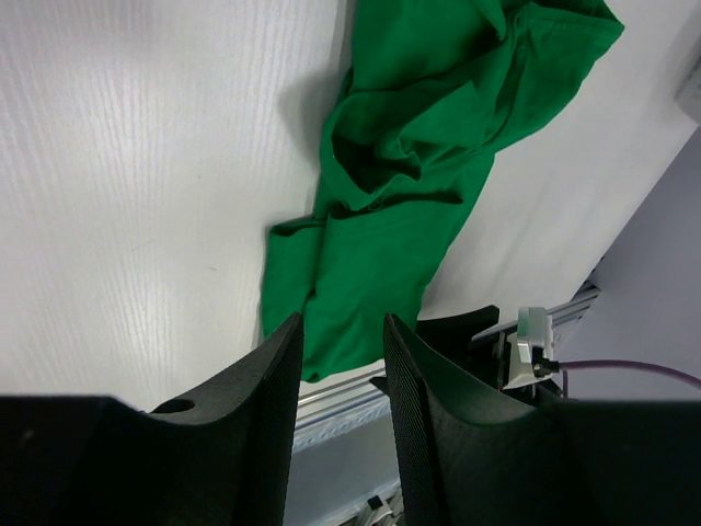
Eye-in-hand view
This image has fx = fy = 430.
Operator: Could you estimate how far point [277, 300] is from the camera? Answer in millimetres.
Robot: 364
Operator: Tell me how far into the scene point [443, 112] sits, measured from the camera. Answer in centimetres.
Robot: 25.2
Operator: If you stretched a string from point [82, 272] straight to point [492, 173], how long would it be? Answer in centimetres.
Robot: 35.3
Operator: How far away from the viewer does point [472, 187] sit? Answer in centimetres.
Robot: 36.2
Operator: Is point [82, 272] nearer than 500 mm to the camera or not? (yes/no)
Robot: yes
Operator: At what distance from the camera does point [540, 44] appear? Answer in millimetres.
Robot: 287
